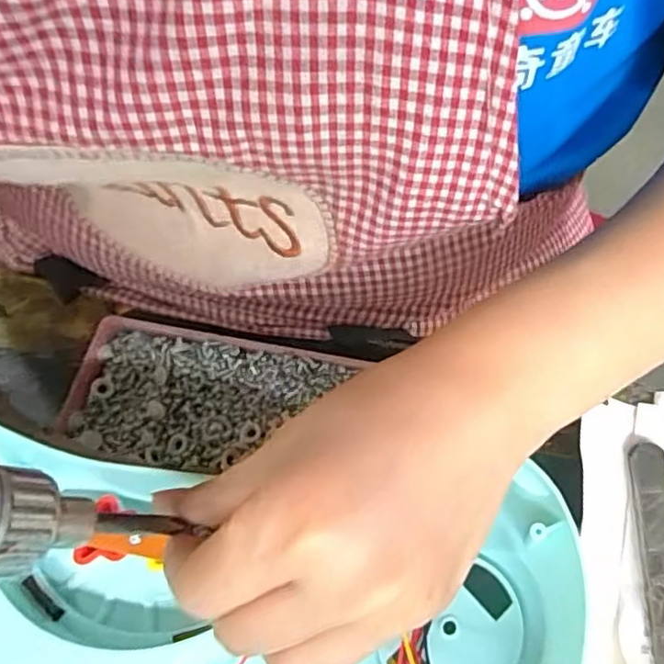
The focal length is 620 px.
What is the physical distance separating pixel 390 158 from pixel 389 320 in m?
0.125

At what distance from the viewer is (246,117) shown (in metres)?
0.174

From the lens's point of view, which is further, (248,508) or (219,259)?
(219,259)

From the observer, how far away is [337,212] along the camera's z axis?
0.685 ft

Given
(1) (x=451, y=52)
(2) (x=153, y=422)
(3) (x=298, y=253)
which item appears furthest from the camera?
(2) (x=153, y=422)

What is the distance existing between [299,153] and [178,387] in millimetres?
176

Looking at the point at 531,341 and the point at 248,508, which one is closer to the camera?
the point at 248,508

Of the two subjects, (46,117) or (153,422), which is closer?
(46,117)

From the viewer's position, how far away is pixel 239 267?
9.92 inches

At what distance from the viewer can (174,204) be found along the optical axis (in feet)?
0.811

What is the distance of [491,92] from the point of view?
158mm

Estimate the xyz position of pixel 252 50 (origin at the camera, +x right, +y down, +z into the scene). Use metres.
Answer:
(-0.017, -0.069, 0.163)

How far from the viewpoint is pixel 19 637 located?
0.249 meters

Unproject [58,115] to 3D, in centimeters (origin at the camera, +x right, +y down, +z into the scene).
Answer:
(-6.9, -5.7, 18.5)

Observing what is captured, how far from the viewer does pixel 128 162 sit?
19.4 cm

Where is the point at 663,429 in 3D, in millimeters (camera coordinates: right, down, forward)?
(163, 48, 277)

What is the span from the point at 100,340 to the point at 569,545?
24.6cm

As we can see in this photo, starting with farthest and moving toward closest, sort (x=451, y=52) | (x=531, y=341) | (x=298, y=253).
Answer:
(x=298, y=253)
(x=531, y=341)
(x=451, y=52)

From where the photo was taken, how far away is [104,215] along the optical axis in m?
0.270

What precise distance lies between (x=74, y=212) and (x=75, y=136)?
9.6cm

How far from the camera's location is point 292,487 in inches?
6.13

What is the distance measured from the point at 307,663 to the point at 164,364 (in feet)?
0.631

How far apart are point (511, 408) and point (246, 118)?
4.35 inches
